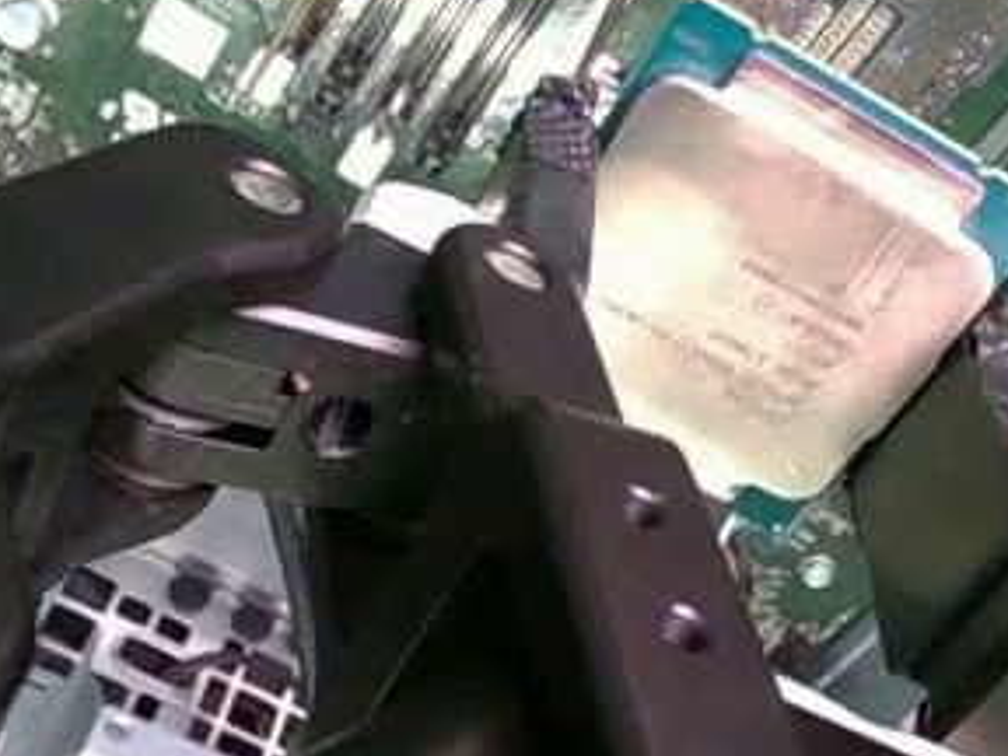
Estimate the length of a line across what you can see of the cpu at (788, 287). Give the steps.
True size: about 4.2 cm
Endpoints: (596, 165), (926, 376)
Size in pixels = sqrt((926 - 596)^2 + (376 - 165)^2) = 392 px
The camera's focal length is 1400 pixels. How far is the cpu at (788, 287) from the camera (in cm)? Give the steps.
Distance = focal length * true size / size in pixels = 1400 * 4.2 / 392 = 15.0 cm
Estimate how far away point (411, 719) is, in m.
0.074
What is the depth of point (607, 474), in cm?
8.7
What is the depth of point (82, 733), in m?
0.240
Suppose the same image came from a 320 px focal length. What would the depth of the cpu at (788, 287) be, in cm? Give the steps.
Distance = focal length * true size / size in pixels = 320 * 4.2 / 392 = 3.4 cm
